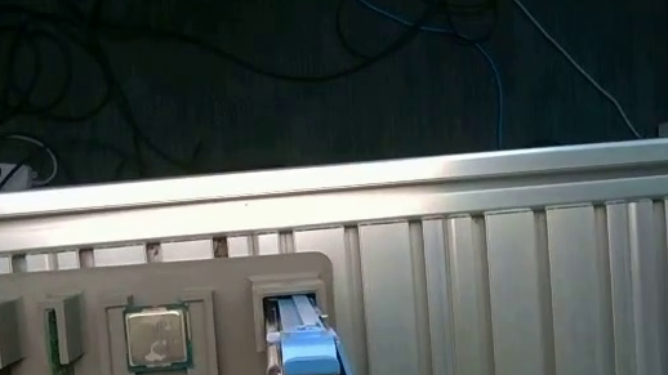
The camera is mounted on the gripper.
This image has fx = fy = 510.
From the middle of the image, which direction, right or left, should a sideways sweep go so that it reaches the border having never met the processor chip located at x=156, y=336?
right
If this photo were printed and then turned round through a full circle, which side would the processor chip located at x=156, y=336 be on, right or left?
left
